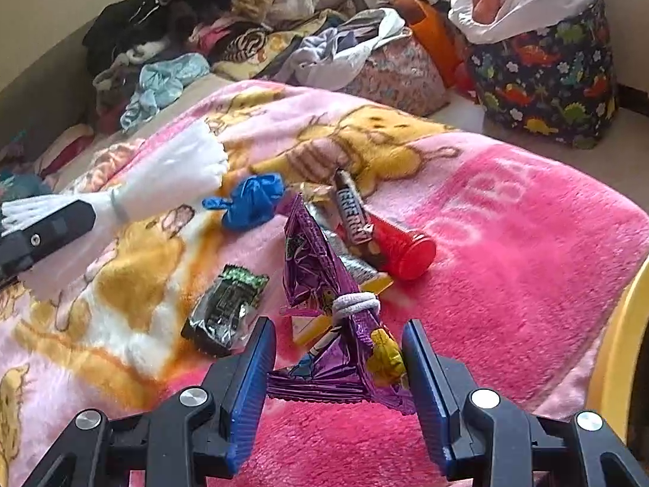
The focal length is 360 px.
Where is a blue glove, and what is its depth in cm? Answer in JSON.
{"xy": [252, 201], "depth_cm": 33.3}
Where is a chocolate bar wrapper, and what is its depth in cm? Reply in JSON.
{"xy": [350, 217], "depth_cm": 24.1}
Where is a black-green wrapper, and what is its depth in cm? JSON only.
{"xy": [226, 302], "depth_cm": 25.8}
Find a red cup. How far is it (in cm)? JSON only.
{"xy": [399, 250], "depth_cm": 22.7}
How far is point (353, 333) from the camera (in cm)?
10.8
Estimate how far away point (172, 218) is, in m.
0.417
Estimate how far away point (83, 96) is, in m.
1.565
